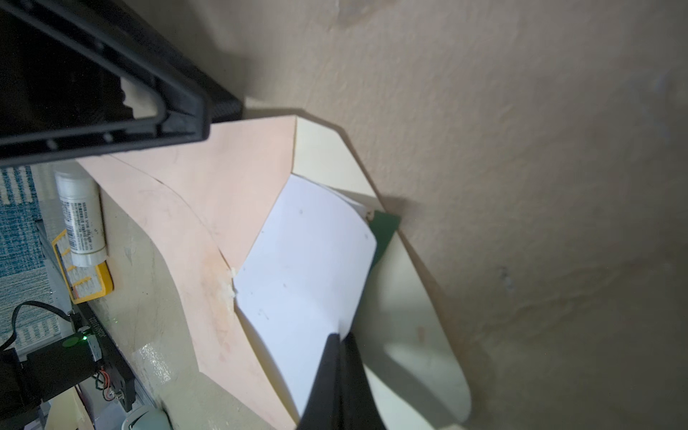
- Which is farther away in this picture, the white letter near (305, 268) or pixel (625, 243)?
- the white letter near (305, 268)
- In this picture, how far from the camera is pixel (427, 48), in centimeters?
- 6.4 cm
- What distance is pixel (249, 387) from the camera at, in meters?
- 0.147 m
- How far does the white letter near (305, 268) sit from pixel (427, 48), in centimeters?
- 8.1 cm
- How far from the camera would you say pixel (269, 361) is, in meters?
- 0.129 m
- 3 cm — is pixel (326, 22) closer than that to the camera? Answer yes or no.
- no
